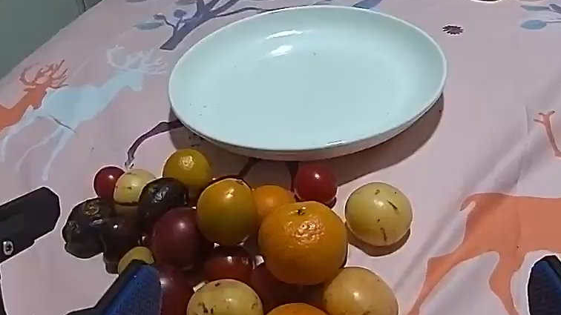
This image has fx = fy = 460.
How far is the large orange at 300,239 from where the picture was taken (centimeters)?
Approximately 22.0 cm.

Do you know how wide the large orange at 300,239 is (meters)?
I'd estimate 0.045 m.

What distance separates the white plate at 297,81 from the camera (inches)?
Depth: 17.5 in.

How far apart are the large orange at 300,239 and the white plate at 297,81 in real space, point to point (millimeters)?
Roughly 247 mm in a straight line.

